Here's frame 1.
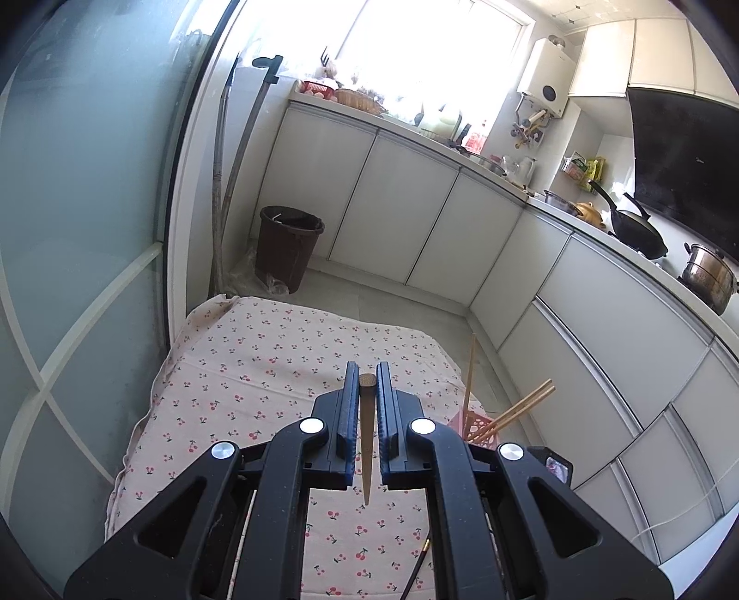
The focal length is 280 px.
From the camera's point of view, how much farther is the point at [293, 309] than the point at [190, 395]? 27.1 centimetres
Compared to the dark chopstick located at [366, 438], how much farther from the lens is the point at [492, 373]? 108.2 centimetres
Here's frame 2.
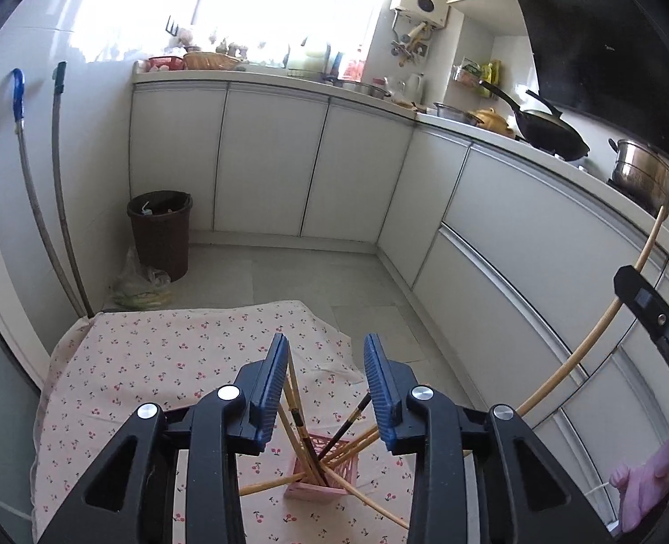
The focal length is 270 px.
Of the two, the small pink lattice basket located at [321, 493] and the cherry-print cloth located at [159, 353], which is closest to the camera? The small pink lattice basket
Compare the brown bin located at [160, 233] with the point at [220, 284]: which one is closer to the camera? The brown bin located at [160, 233]
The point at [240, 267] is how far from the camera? 110.7 centimetres
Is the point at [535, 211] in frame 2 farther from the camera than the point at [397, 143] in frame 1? No
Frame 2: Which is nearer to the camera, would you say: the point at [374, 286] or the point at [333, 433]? The point at [333, 433]
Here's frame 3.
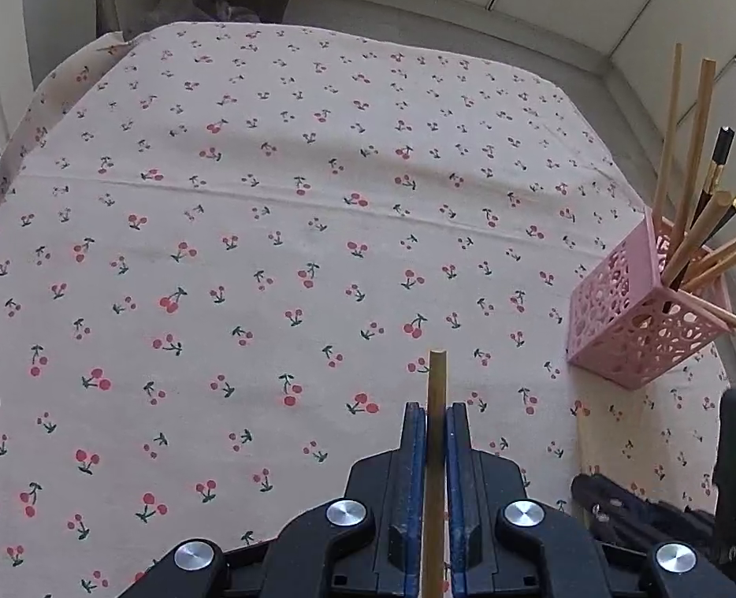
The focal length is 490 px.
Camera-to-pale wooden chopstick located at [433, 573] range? 11.4 centimetres
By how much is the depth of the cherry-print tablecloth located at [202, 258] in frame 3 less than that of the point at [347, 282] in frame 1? 110.5 centimetres
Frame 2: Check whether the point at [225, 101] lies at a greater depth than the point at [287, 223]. No
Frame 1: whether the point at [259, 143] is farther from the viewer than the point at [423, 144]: No
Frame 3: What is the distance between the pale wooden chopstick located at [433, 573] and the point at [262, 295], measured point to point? 20.6 centimetres
